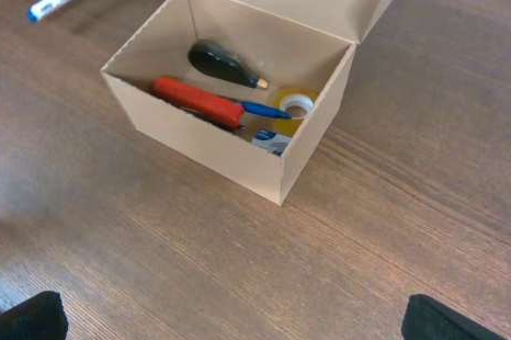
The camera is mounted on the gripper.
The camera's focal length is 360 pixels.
Moving the blue pen @ (257, 109) toward the tan flap lid @ (340, 8): is that a move to the left or to the right in this view? Answer: right
Would the gripper's fingertips pass the blue pen @ (257, 109) on a forward move of 60cm? True or false? Answer: true
In the image, does the blue pen @ (257, 109) appear up or down from the tan flap lid @ (340, 8)? Answer: down
